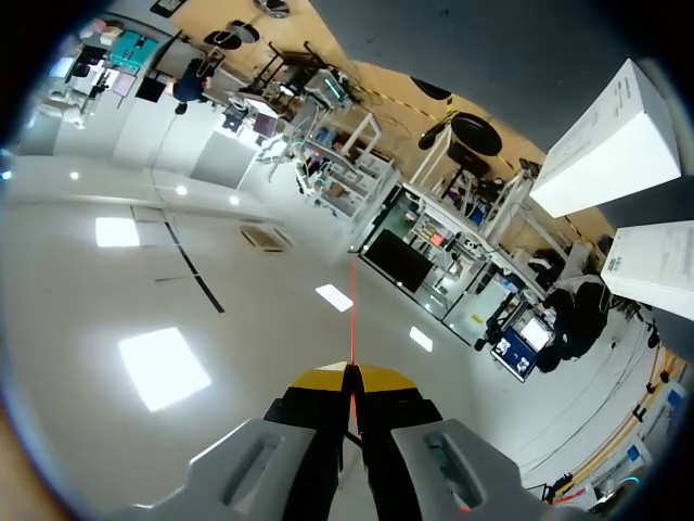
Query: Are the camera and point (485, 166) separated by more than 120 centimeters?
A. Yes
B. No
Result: A
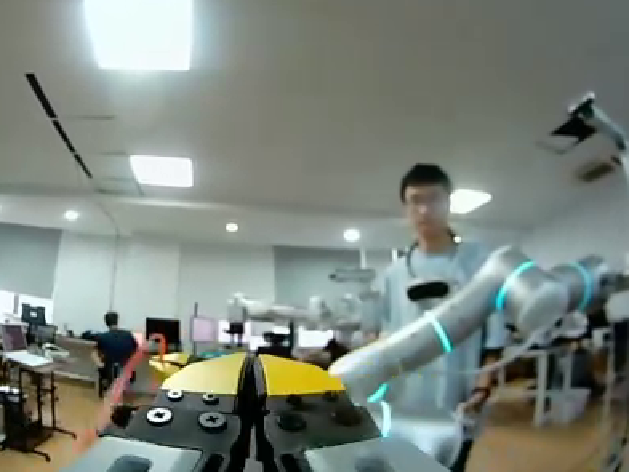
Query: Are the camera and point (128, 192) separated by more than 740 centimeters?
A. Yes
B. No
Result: B
